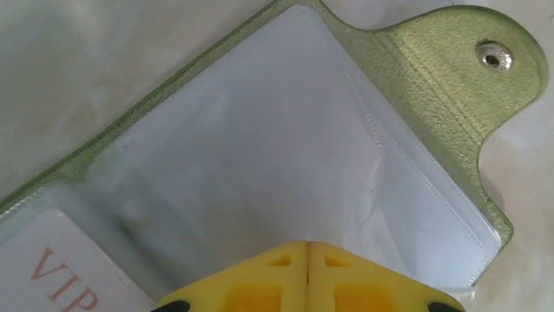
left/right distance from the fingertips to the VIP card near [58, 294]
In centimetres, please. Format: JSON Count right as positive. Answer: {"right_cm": -5.5}
